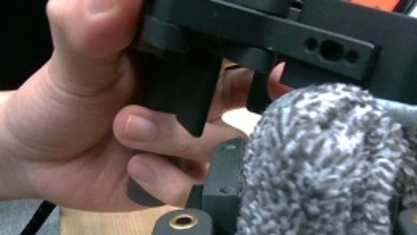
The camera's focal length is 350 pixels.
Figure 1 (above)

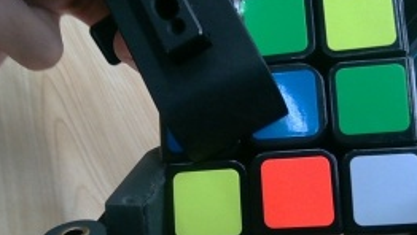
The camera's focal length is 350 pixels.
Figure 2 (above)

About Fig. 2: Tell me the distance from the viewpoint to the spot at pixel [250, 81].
Looks like 81 millimetres.
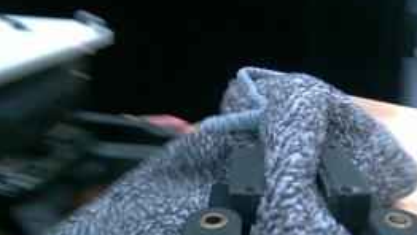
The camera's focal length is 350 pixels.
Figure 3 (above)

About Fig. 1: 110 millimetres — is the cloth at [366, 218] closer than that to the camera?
Yes.
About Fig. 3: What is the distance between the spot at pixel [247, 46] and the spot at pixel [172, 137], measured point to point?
Close to 1215 millimetres.
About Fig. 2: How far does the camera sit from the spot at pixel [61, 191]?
Roughly 197 millimetres from the viewpoint.
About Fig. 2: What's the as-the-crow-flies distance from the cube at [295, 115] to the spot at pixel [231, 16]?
It's about 29 millimetres.
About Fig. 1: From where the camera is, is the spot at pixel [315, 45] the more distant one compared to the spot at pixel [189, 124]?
No.
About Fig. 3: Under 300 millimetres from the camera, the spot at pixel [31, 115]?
Yes.
